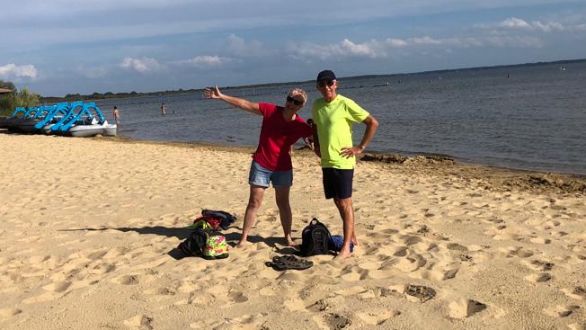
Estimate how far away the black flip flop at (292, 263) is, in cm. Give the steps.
Edges: (266, 264), (313, 262)
True size ≈ 39.9 cm
Size in pixels = √((313 - 266)² + (264 - 262)²) = 47 px
Focal length ≈ 580 px
Depth = focal length · true size / size in pixels = 580 · 39.9 / 47 = 492.4 cm
